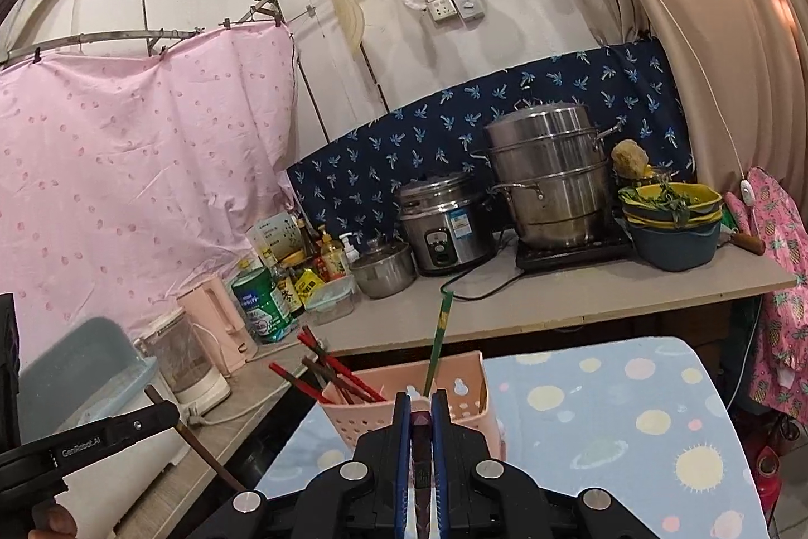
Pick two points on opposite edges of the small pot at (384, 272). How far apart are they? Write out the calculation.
Actual size ~ 17.7 cm
Edge pixels: (352, 273), (412, 260)
Size in pixels = sqrt((412 - 352)**2 + (273 - 260)**2) = 61 px
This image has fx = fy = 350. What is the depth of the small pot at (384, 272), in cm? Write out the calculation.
Distance = focal length * actual size / size in pixels = 350 * 17.7 / 61 = 101.6 cm
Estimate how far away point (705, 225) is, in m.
0.477
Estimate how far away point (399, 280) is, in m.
0.970
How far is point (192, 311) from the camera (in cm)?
71.0
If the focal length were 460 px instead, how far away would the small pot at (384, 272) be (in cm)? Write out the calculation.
Distance = focal length * actual size / size in pixels = 460 * 17.7 / 61 = 133.5 cm
